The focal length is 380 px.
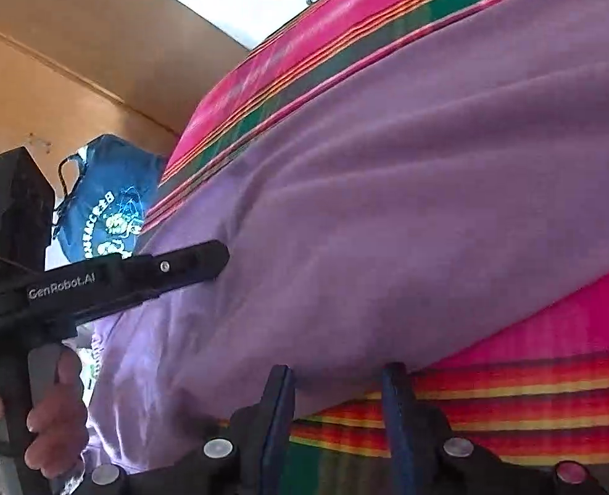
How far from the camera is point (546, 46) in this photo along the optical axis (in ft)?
0.394

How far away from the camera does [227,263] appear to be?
0.222m

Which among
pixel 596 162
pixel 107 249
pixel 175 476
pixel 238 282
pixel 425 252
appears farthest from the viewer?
pixel 107 249

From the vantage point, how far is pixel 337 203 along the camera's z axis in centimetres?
17.1

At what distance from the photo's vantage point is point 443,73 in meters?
0.162

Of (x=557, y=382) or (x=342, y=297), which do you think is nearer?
(x=557, y=382)

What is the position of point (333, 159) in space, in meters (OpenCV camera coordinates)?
(0.014, -0.045, 0.191)

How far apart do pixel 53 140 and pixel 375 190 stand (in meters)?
1.397

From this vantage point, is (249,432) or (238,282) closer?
(249,432)

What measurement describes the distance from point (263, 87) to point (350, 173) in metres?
0.234

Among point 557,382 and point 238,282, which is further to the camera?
point 238,282

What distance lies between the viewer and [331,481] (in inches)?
4.85

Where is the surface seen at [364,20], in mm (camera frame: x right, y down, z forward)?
(44, -187, 269)

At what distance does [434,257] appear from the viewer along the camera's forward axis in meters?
0.117

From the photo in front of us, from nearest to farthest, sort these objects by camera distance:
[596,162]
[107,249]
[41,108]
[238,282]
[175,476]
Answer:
[175,476] → [596,162] → [238,282] → [107,249] → [41,108]

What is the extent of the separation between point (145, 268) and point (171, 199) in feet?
0.848

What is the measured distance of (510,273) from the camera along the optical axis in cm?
10.0

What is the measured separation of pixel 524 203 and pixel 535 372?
0.051 m

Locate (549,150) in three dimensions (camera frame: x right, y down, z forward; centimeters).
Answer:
(7.8, -3.3, 10.2)

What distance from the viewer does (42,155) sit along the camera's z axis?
1.189m

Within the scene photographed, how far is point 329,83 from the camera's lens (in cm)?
25.6

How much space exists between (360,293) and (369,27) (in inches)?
8.95

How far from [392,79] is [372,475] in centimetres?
19.1
